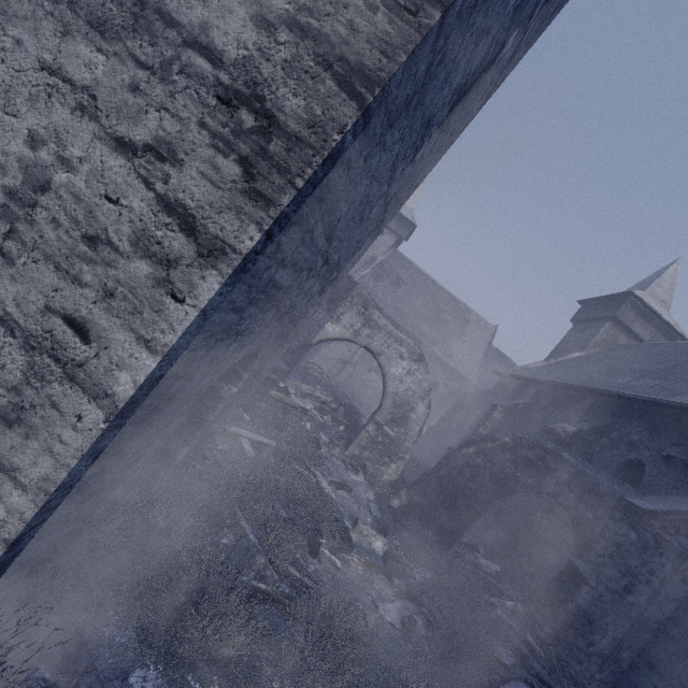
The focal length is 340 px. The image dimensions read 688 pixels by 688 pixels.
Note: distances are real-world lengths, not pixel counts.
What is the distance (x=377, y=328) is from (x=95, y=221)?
29.3 ft

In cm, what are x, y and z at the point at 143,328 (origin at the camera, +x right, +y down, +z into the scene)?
(-96, -7, 165)

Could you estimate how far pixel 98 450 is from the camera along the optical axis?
5.79 ft

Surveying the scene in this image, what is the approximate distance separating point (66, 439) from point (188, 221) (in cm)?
119

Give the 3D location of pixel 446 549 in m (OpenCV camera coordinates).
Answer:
(2.60, 5.21, 8.71)

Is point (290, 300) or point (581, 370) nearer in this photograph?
point (290, 300)

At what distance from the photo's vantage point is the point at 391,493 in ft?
29.9

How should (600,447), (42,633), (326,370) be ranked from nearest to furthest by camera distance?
(42,633) < (600,447) < (326,370)

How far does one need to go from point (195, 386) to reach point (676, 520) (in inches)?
397

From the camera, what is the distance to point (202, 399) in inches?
153

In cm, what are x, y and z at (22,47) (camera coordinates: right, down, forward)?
(-156, -143, 166)

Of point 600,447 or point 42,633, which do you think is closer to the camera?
point 42,633

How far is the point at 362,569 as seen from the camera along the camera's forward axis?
5270 millimetres

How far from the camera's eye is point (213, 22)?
166 cm

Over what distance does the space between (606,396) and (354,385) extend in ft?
61.1

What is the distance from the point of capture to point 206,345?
2055 mm

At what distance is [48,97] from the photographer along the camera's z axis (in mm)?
1660

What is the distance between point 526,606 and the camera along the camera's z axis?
31.1 feet

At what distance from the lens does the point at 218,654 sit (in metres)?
2.53

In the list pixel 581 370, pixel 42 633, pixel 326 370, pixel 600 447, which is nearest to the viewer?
pixel 42 633

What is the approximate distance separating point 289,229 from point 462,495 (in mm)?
8830

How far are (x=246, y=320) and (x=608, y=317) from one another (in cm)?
2418

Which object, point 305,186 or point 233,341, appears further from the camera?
point 233,341
